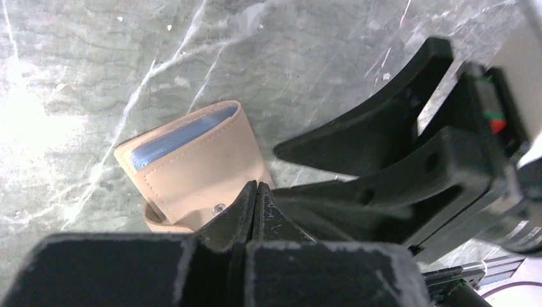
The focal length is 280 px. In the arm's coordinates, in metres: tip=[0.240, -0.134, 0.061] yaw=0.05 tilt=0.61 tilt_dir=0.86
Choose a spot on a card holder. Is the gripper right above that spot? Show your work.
Card holder: pixel (190, 162)
Where the gripper would land: (232, 153)
Error right in the picture ≈ -0.027 m
Error up in the picture ≈ -0.002 m
Picture right, in the arm's axes = (cos(yaw), sin(yaw)) = (cos(0.05), sin(0.05)) = (0.999, 0.050)
Picture up, in the arm's axes = (-sin(yaw), cos(yaw)) = (-0.050, 0.999)
Move = error right × picture right + error up × picture up = -0.027 × (0.999, 0.050) + (-0.002) × (-0.050, 0.999) = (-0.027, -0.003) m
New position = tip + move = (0.240, -0.134) + (-0.027, -0.003) = (0.213, -0.137) m
Distance to move = √((-0.027)² + (-0.003)²) = 0.027 m
Lined up (within 0.02 m)? 0.027 ≥ 0.02, so no
